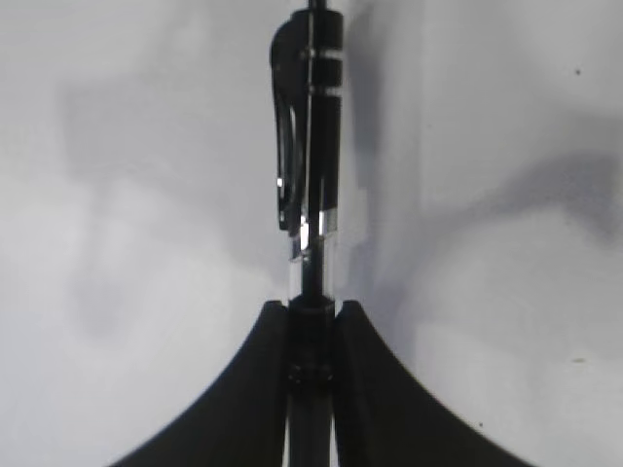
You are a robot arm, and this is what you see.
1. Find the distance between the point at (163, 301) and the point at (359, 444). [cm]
Around 10.1 cm.
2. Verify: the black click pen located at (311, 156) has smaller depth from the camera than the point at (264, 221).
Yes
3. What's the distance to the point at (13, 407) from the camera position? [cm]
Estimated at 17.1 cm.
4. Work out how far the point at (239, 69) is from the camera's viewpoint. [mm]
Maybe 132 mm.
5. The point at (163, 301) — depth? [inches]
Approximately 6.0 in.
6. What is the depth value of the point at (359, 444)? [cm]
The camera is 6.8 cm from the point at (359, 444).
